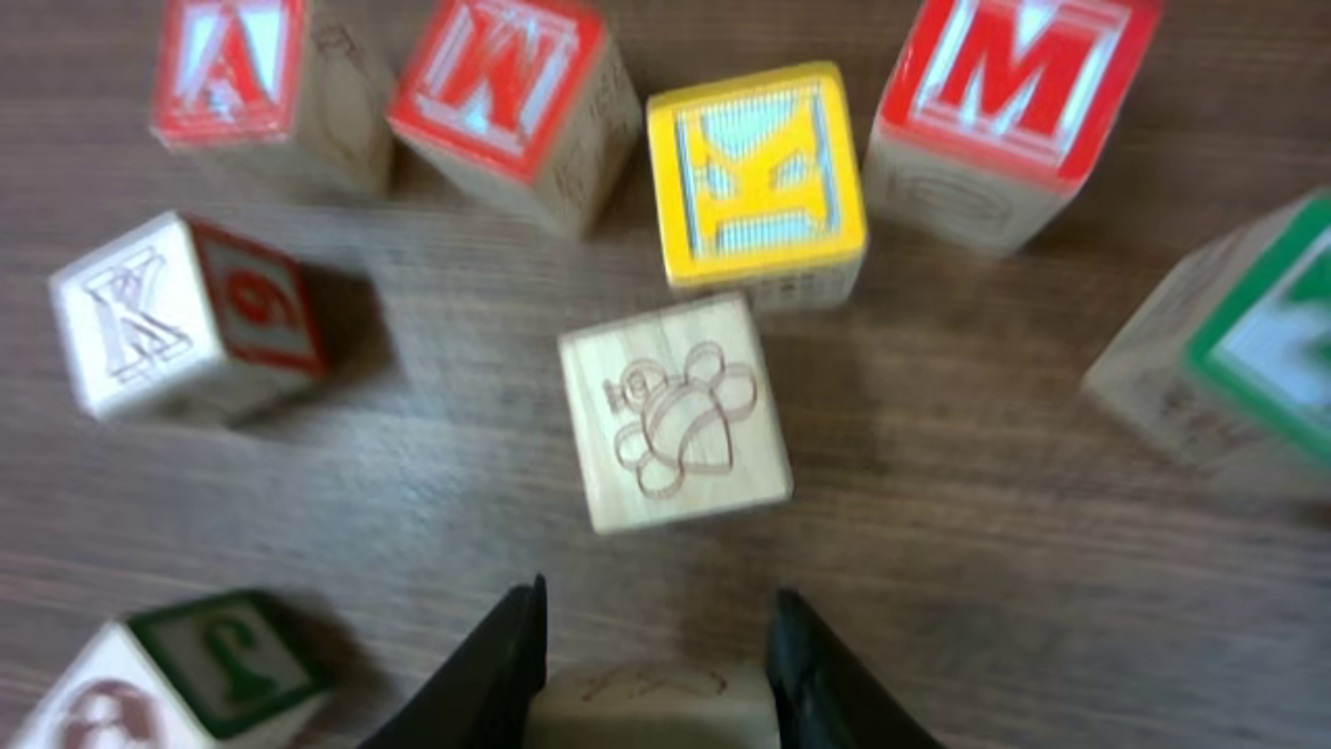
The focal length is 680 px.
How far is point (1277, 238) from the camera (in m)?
0.088
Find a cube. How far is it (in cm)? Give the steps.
Location: (760, 207)
Endpoints: (658, 208), (858, 179)
Span in the image = √((858 − 658)² + (208 − 179)²) = 202 px
Actual span ≈ 2.9 cm
Distance from the camera = focal length × actual span / span in the image = 680 × 2.9 / 202 = 9.8 cm
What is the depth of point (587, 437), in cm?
10.0
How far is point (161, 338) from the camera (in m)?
0.118
